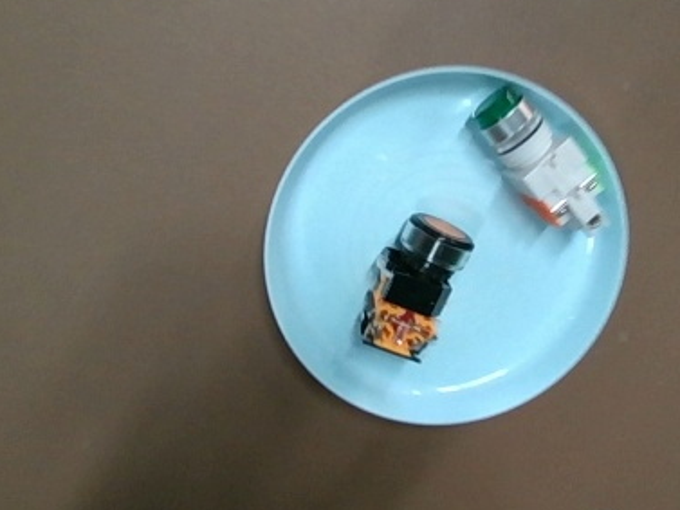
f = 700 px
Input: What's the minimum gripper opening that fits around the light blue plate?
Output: roughly 18.3 cm
